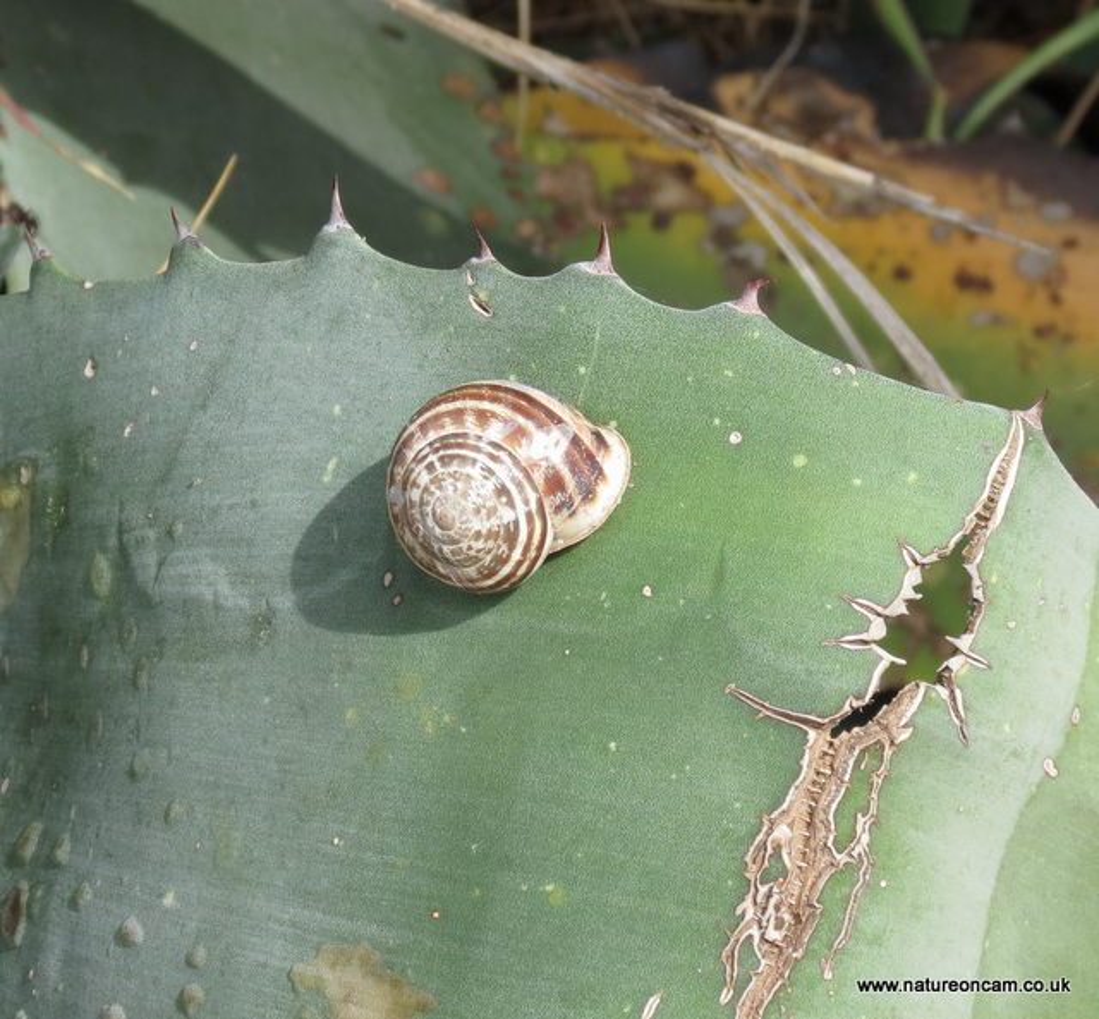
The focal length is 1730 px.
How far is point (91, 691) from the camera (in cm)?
20.3
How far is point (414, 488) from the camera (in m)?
0.186
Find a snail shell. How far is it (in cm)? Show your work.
Pixel: (500, 483)
Opposite edges: (390, 514), (629, 447)
Apparent size = √((629 - 390)² + (514 - 447)²) = 248 px
Real size ≈ 2.7 cm
Depth = focal length · real size / apparent size = 1730 · 2.7 / 248 = 18.8 cm
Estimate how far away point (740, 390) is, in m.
0.189
